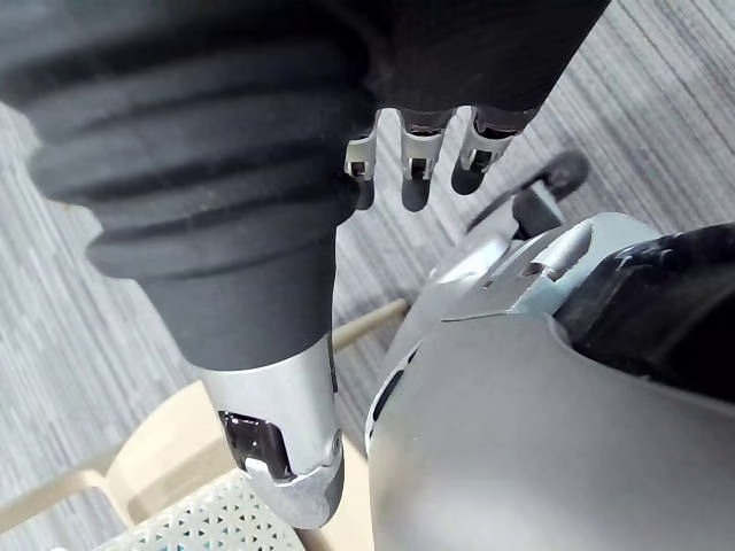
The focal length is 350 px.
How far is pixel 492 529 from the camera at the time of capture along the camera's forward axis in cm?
7.5

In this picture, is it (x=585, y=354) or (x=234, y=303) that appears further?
(x=585, y=354)

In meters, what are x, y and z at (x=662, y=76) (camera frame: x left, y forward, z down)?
(-0.435, 0.487, -0.304)

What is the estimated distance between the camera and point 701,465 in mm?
55

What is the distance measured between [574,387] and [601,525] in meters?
0.028

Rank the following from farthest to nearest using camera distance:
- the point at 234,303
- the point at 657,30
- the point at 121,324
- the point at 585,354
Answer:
the point at 121,324 > the point at 657,30 > the point at 585,354 > the point at 234,303

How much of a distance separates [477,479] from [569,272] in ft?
0.265

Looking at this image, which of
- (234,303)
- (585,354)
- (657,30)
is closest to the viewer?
(234,303)

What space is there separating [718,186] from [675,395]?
0.628 m

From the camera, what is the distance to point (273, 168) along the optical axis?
54 millimetres

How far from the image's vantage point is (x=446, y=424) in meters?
0.102

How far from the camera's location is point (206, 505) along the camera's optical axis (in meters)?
0.306

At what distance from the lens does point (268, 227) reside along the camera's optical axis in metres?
0.056

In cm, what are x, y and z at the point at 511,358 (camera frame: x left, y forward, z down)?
(-4.5, 10.2, 2.1)

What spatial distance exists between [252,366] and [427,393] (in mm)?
74

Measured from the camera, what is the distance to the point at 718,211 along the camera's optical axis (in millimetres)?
481

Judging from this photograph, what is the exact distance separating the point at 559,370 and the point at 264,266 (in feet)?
0.247

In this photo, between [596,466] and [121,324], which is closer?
[596,466]

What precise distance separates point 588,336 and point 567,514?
51 millimetres

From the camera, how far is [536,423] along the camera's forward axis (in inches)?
3.17

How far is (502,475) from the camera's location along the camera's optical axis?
0.078 meters

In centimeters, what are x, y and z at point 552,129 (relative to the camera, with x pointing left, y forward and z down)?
(-30.7, 54.7, -25.1)
